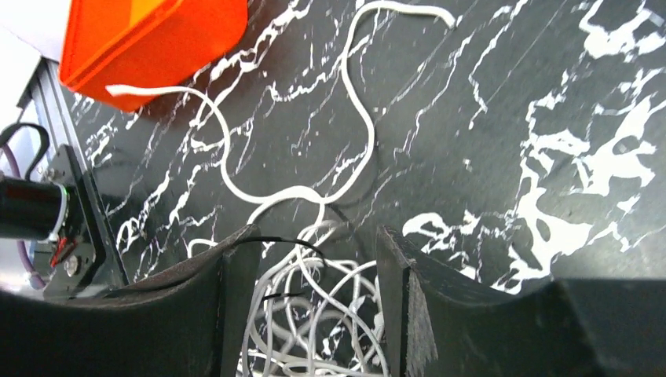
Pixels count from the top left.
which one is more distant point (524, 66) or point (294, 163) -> Point (294, 163)
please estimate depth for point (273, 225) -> 21.4 cm
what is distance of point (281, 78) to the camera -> 23.8 cm
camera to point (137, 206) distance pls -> 30.4 cm
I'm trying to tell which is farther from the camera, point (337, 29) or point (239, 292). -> Point (337, 29)
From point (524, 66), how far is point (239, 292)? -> 15.4 cm
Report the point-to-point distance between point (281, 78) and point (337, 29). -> 5.0 cm
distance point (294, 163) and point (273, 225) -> 4.1 cm
